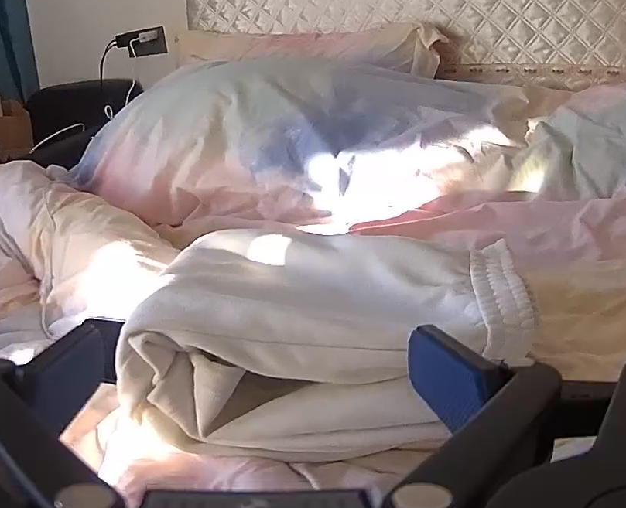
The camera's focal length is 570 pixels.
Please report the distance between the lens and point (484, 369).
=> 10.1 cm
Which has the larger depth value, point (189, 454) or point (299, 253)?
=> Point (299, 253)
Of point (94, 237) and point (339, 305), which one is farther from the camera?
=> Point (94, 237)
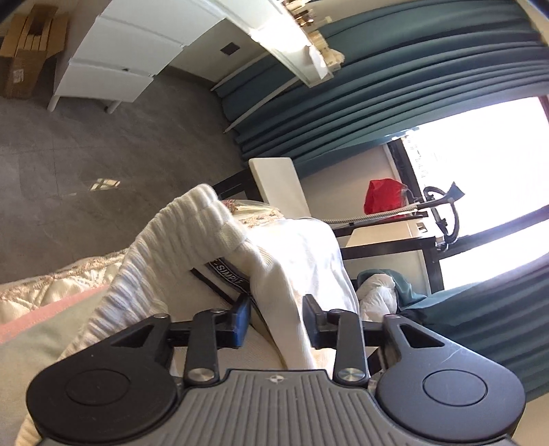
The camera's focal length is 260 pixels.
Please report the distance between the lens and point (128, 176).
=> 92.5 cm
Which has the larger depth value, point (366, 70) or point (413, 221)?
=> Point (366, 70)
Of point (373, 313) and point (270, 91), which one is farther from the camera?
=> Point (270, 91)
